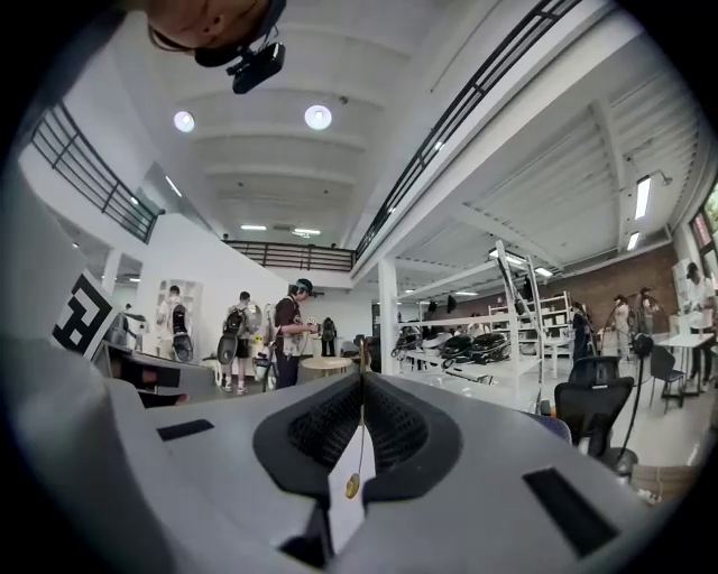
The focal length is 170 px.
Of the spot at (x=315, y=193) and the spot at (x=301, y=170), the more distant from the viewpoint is the spot at (x=315, y=193).
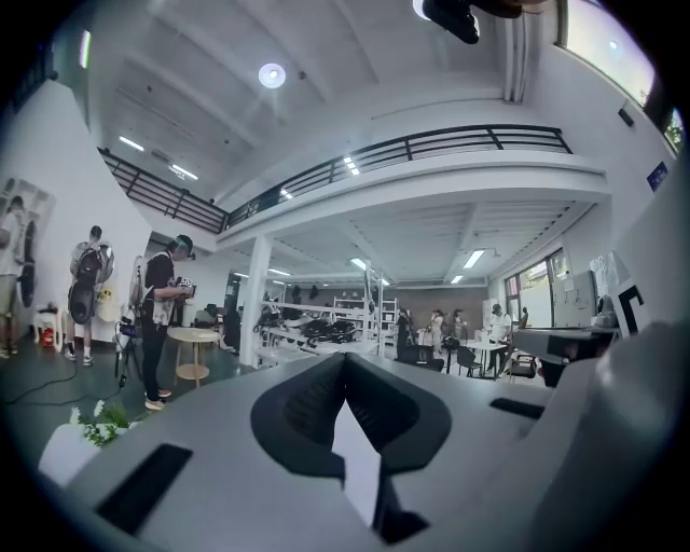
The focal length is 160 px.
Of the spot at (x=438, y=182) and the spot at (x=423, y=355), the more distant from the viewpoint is the spot at (x=438, y=182).
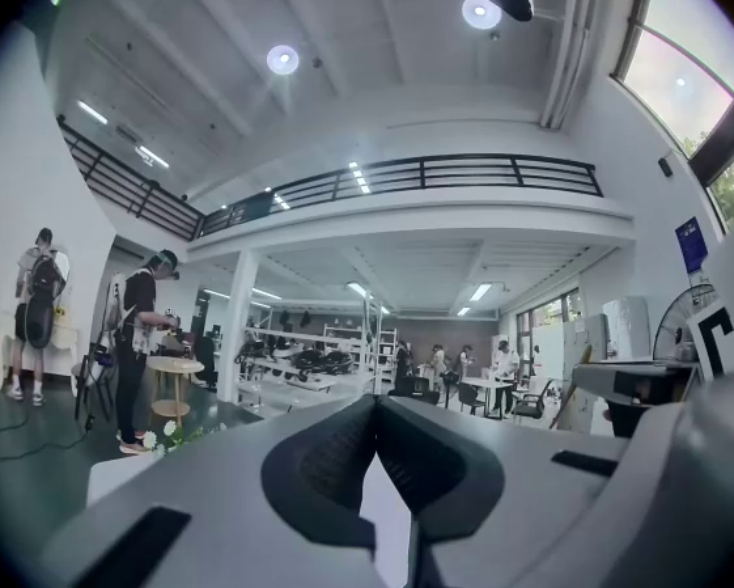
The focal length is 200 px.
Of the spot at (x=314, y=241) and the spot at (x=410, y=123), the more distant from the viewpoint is the spot at (x=410, y=123).
